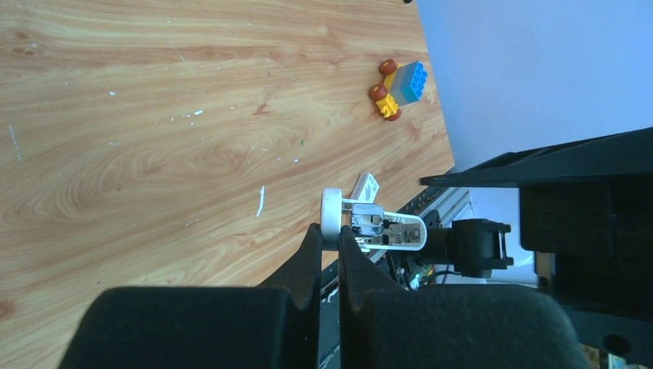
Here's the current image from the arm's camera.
Given the spot at <580, 277> and the spot at <609, 327>, return the one closer to the camera.
The spot at <609, 327>, by the look of it.
Checking: how far is the spot at <189, 46> from my camera right now? A rough figure will do.
Maybe 31 cm.
Distance from the spot at <609, 327> to the spot at <580, 277>? A rough figure will do.
About 3 cm apart.
